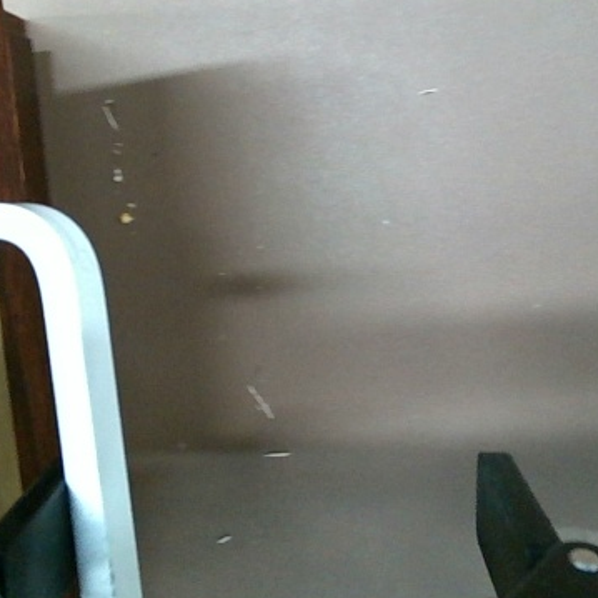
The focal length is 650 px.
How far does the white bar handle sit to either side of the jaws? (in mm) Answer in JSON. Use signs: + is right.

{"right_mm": -47}

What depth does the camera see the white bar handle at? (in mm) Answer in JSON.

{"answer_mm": 132}

